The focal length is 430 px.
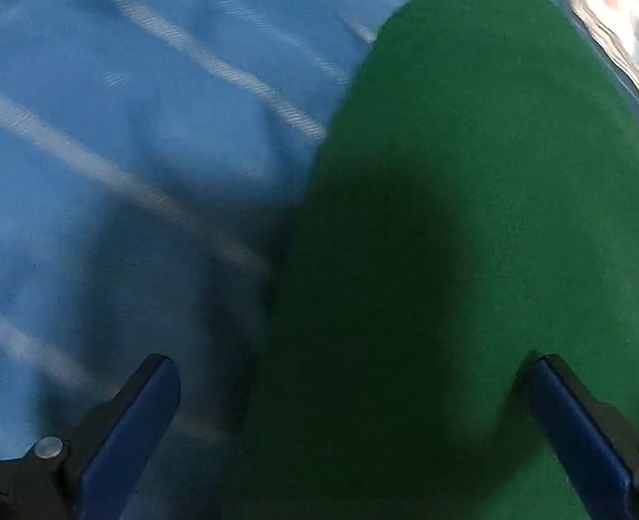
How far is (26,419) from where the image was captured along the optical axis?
0.11 meters

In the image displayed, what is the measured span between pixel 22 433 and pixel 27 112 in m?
0.11

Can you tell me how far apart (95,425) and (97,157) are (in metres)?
0.09

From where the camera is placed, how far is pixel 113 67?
127 mm

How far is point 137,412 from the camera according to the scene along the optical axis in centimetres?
8.8

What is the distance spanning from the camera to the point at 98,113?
125mm

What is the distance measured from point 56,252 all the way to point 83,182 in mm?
24

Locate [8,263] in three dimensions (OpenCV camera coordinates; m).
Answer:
(-0.102, 0.003, 0.110)

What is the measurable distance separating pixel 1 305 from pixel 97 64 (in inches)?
3.50

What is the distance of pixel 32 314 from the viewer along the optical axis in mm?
113

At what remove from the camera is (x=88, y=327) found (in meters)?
0.12

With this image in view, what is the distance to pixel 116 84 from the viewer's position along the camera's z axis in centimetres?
12.8

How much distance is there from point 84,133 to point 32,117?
2.2cm

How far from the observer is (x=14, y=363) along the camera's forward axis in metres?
0.11

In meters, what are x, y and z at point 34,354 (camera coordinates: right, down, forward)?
(-0.093, 0.031, 0.112)

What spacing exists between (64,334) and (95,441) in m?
0.06

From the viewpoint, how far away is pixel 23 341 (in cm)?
11.1

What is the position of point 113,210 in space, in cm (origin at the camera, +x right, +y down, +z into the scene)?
(-6.8, -1.5, 12.8)
